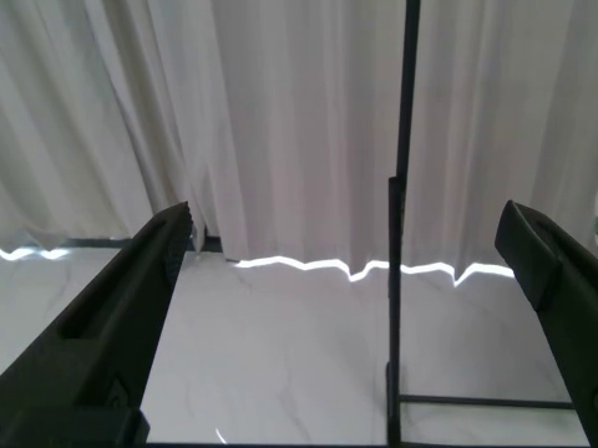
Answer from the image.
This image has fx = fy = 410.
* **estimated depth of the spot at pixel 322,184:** 1582 mm.
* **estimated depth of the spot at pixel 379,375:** 1260 mm.
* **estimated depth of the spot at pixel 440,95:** 1335 mm.
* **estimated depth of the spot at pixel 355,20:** 1252 mm.
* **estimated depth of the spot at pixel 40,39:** 1432 mm.
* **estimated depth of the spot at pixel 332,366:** 1307 mm.
